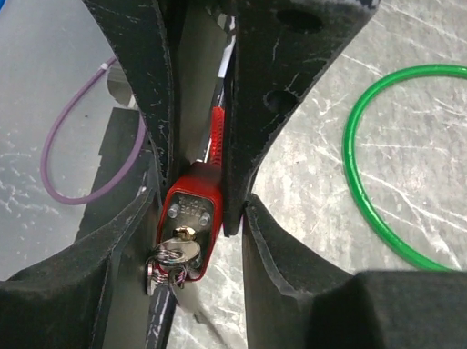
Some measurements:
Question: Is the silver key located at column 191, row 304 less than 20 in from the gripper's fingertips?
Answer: Yes.

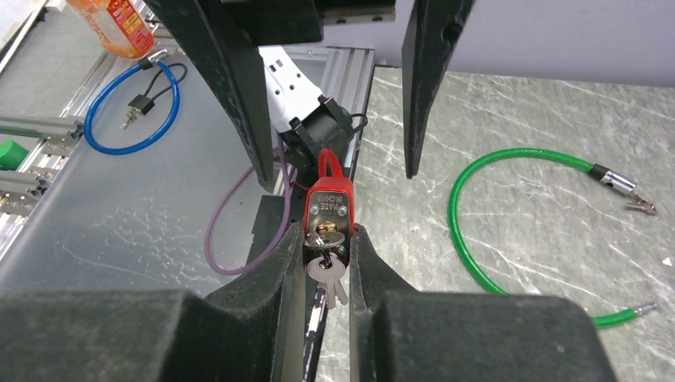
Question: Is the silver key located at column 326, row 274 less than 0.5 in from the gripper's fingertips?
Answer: No.

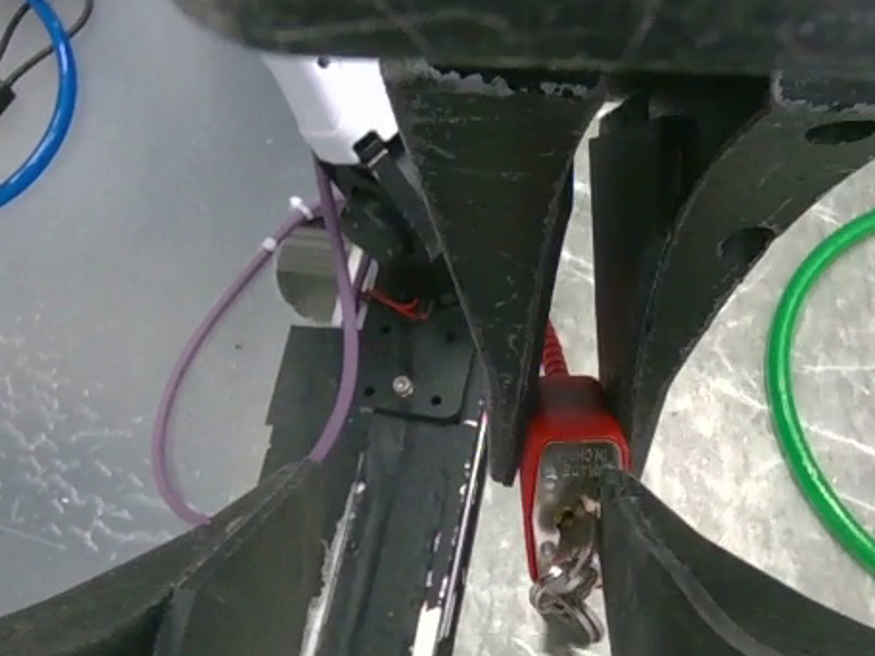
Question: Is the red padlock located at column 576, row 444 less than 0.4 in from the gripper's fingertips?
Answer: No.

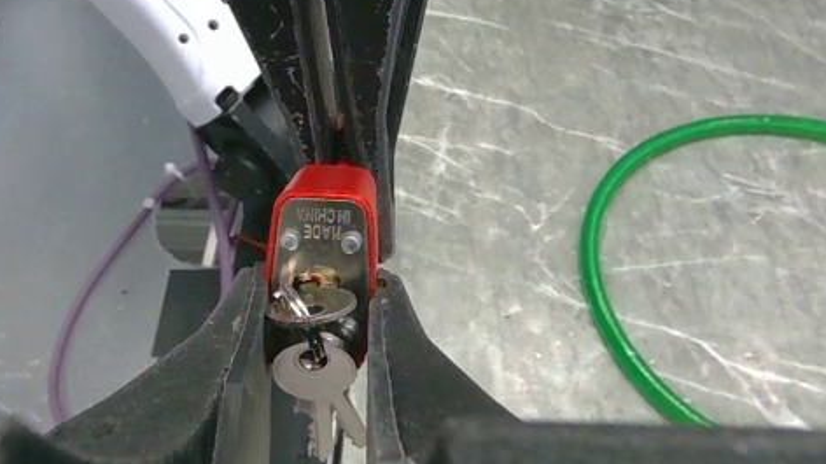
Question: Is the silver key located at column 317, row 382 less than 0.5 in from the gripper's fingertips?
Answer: No.

